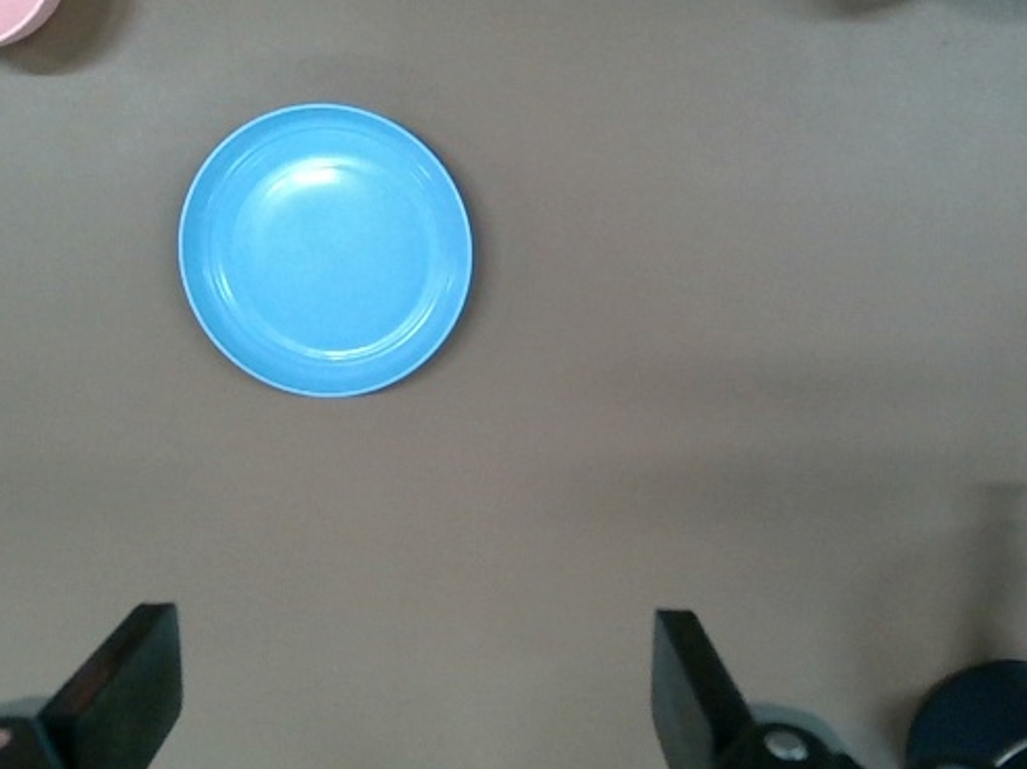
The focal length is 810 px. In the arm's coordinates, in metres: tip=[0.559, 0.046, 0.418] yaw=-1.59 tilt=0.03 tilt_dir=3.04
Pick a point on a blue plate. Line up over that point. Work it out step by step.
Blue plate: pixel (327, 233)
Where the gripper would land: (457, 331)
Gap right in the image ≈ -0.089 m
Gap up in the image ≈ 0.071 m
Image right, in the arm's axes = (cos(yaw), sin(yaw)) = (cos(-1.59), sin(-1.59)) = (-0.019, -1.000)
Image up, in the arm's axes = (-sin(yaw), cos(yaw)) = (1.000, -0.019)
Move = gap right × image right + gap up × image up = -0.089 × (-0.019, -1.000) + 0.071 × (1.000, -0.019) = (0.073, 0.088) m
Target = tip + move = (0.559, 0.046) + (0.073, 0.088) = (0.632, 0.134) m
Distance to move = √(0.073² + 0.088²) = 0.114 m
Lined up already (within 0.02 m)? 0.114 ≥ 0.02, so no
